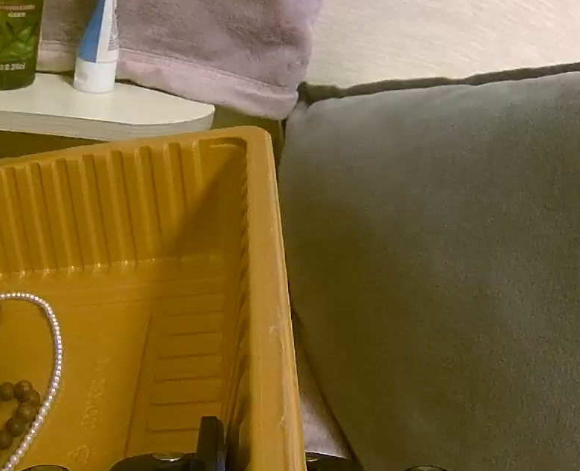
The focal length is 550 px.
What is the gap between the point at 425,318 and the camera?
0.776 ft

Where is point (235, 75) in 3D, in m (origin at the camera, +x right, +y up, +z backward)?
(-0.036, 0.113, -0.381)

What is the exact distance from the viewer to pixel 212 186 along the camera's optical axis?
28.7 cm

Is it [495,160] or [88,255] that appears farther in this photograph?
[88,255]

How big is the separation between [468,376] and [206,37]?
0.278 metres

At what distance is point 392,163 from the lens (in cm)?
28.0

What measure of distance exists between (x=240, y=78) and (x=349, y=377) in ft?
0.728

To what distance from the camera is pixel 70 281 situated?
11.09 inches

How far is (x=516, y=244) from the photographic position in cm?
21.2

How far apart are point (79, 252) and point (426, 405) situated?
0.197 m

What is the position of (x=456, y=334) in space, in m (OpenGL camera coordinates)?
(0.070, -0.040, -0.223)

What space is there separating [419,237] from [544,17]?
33.7 cm

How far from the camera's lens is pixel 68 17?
337 mm

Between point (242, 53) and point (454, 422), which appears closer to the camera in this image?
point (454, 422)

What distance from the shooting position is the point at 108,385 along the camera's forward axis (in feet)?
0.696

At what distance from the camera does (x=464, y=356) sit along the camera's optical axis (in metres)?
0.218

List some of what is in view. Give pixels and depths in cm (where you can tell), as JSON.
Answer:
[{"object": "yellow ribbed tray", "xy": [115, 201], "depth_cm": 28.8}, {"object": "grey cushion", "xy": [568, 268], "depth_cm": 19.4}, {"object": "white pearl necklace", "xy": [58, 350]}]

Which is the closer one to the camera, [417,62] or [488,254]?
[488,254]
